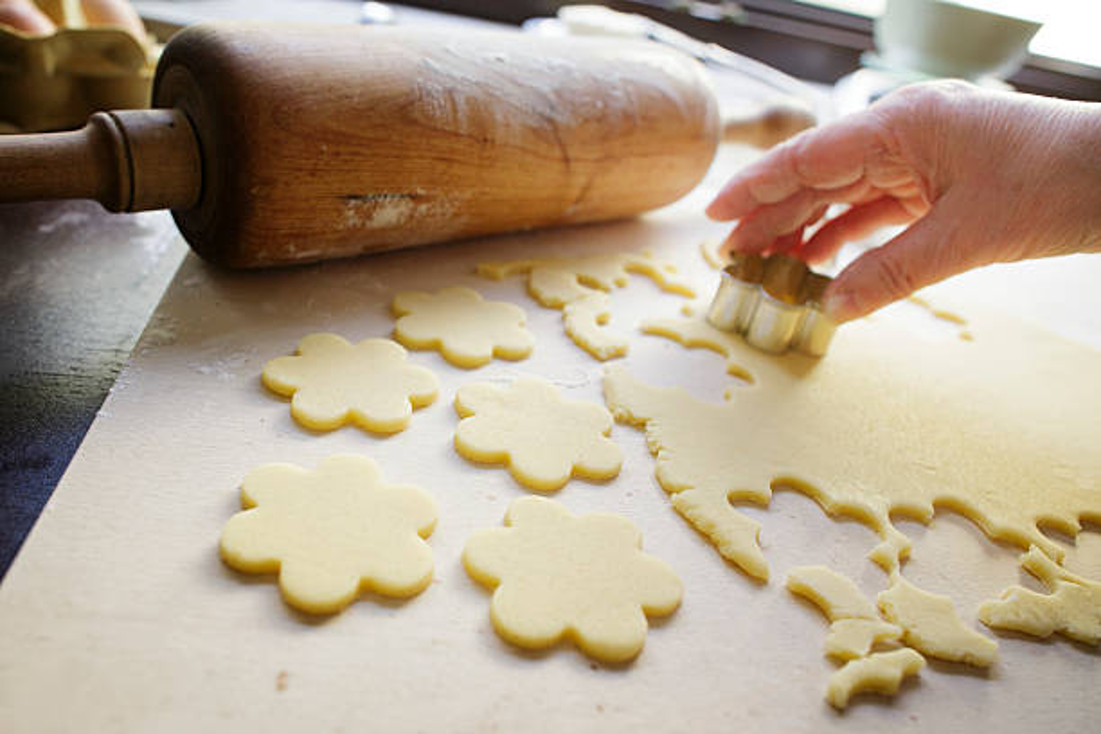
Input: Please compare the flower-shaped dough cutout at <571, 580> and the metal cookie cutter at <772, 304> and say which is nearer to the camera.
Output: The flower-shaped dough cutout.
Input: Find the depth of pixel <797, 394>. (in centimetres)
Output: 35.2 cm.
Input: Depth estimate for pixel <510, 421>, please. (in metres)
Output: 0.306 m.
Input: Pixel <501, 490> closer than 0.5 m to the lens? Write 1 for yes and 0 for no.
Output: 1
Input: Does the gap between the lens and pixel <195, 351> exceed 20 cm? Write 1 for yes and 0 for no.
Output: 1
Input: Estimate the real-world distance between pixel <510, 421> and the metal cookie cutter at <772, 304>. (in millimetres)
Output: 121 mm.
